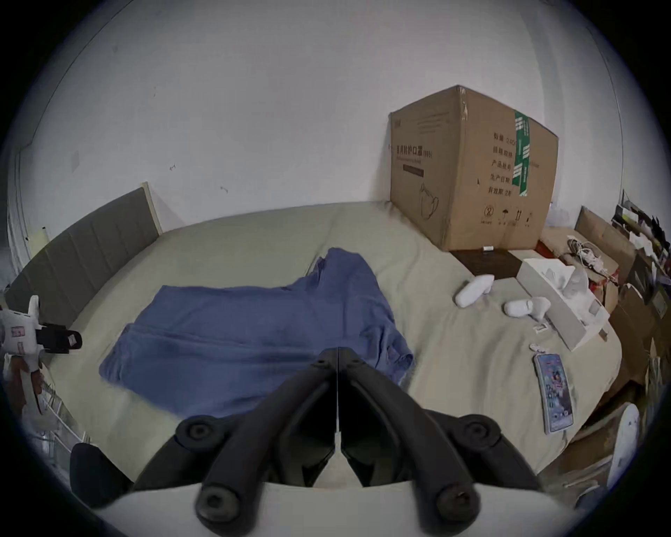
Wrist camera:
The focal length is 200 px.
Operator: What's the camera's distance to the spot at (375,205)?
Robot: It's 97.6 centimeters away.
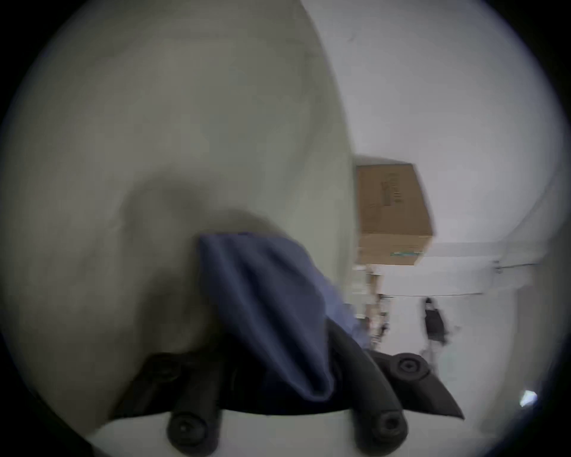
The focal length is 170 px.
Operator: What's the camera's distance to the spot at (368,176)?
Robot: It's 113.7 centimeters away.
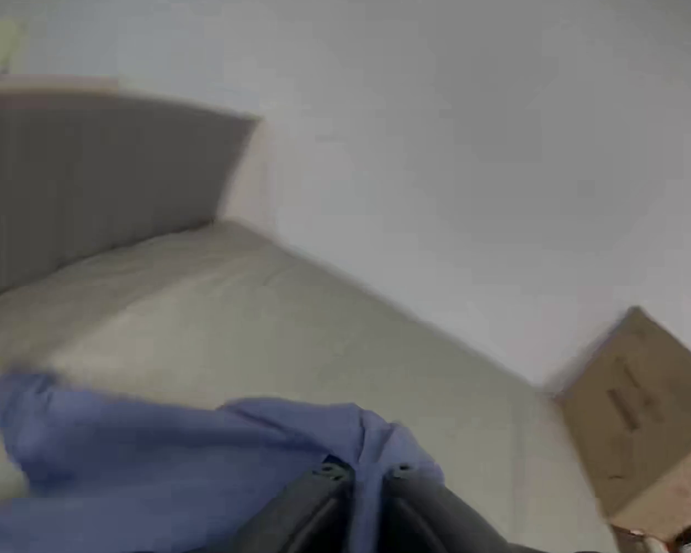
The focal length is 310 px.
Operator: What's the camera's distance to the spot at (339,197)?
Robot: It's 101.8 centimeters away.
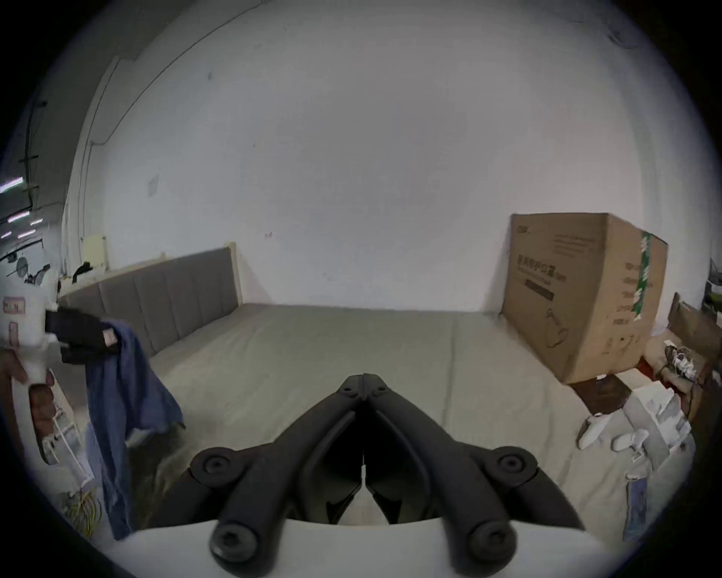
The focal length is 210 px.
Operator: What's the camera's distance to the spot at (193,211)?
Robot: It's 115.3 centimeters away.
